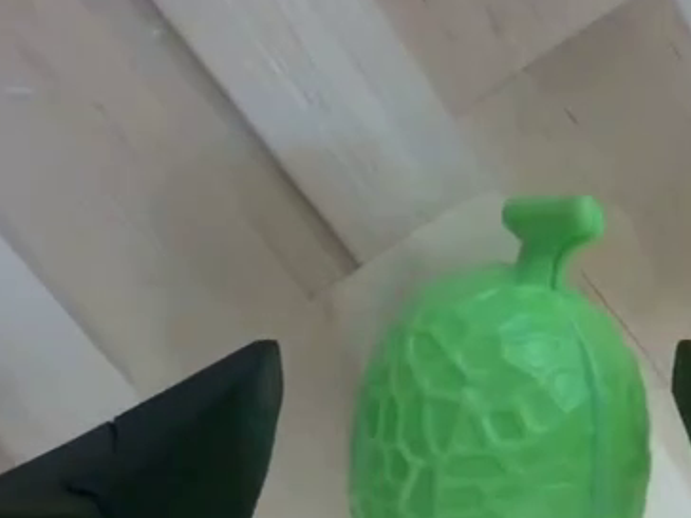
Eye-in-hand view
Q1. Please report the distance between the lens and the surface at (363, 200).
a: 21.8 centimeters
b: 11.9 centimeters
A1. b

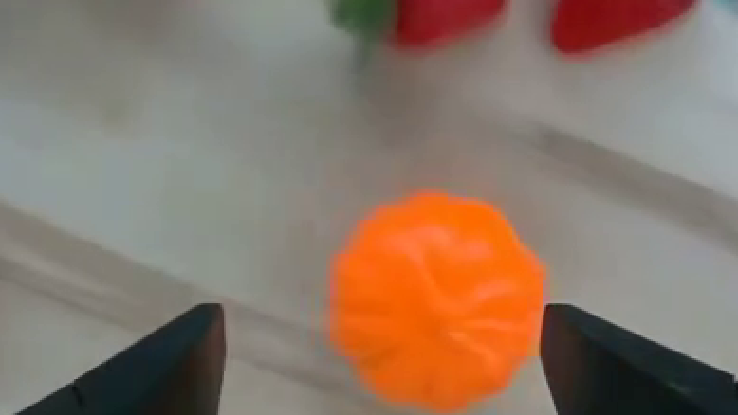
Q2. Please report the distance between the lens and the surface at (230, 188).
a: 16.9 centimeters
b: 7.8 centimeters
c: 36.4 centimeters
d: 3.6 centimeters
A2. a

